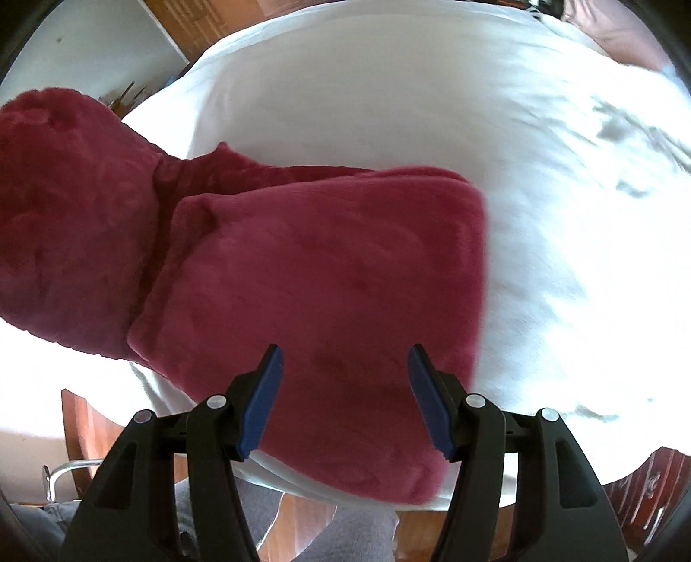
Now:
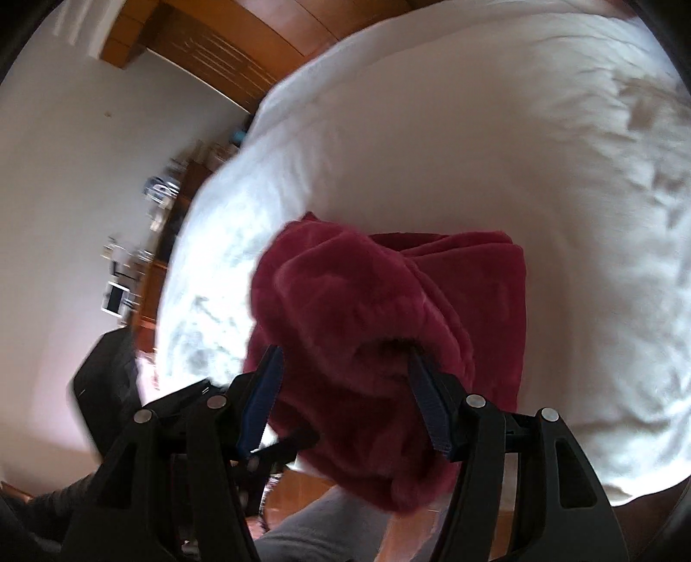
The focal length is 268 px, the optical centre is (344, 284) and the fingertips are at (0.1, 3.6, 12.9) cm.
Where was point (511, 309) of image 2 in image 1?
[471, 267]
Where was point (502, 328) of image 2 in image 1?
[460, 287]
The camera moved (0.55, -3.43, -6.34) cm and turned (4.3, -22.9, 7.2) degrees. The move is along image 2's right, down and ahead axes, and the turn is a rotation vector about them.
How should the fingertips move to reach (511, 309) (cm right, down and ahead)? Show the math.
Match in image 1: (471, 267)
Lens distortion: too large to triangulate
Depth ≈ 16.8 cm
Right of the camera ≈ 12.2 cm
Down from the camera ≈ 1.8 cm
Offset = (right, down, depth) - fingertips = (12.2, 1.8, 16.8) - (0.1, 3.6, 12.9) = (12.1, -1.8, 3.9) cm
Would closing now pinch that exact spot? no
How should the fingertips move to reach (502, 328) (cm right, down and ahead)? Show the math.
Match in image 1: (460, 287)
Lens distortion: too large to triangulate
Depth ≈ 16.8 cm
Right of the camera ≈ 11.4 cm
Down from the camera ≈ 3.2 cm
Offset = (right, down, depth) - fingertips = (11.4, 3.2, 16.8) - (0.1, 3.6, 12.9) = (11.3, -0.4, 3.9) cm
Would closing now pinch that exact spot? no
